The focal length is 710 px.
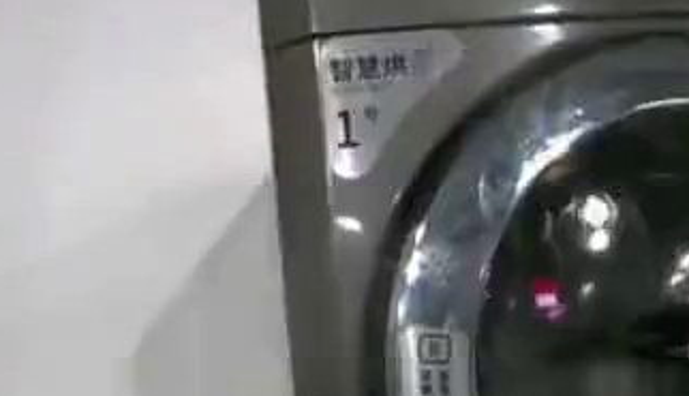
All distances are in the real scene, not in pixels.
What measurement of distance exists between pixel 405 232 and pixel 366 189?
0.050 metres

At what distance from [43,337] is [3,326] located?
2.40 inches

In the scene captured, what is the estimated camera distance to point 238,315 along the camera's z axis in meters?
1.100

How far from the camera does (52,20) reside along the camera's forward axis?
4.030 feet

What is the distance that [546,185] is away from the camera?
605 millimetres

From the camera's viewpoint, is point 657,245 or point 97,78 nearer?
point 657,245

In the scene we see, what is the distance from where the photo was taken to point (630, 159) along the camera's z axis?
0.620 meters

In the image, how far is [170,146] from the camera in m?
1.175

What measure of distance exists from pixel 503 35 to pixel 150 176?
0.698m

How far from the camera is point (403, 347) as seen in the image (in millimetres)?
559

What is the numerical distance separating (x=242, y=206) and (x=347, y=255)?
23.17 inches

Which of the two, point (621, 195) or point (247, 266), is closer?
point (621, 195)

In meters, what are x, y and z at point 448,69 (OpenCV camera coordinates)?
(0.091, -0.110, 0.624)

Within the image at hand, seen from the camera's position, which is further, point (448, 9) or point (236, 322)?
point (236, 322)

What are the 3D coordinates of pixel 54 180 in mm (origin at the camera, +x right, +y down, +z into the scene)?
(-449, -23, 1147)

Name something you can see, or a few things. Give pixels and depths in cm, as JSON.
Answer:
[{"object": "door", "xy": [623, 257], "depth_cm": 62.5}]

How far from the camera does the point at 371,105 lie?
0.617 meters

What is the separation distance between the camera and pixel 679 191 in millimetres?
630
